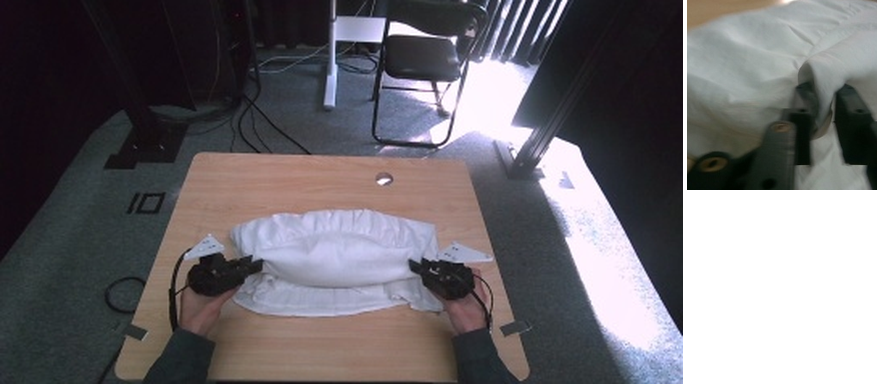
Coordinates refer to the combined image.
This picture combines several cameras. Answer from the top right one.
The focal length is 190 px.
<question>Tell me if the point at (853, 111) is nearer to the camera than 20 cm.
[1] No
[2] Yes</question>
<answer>[2] Yes</answer>
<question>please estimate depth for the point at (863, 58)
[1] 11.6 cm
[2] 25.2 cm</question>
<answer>[1] 11.6 cm</answer>
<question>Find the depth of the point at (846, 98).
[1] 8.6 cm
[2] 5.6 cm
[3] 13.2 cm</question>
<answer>[1] 8.6 cm</answer>
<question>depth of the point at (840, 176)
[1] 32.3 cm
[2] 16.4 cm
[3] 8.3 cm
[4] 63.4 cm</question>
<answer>[2] 16.4 cm</answer>
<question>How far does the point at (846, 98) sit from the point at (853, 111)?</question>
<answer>1.3 cm</answer>
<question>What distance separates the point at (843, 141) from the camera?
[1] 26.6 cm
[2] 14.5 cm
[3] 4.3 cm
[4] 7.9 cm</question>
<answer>[4] 7.9 cm</answer>
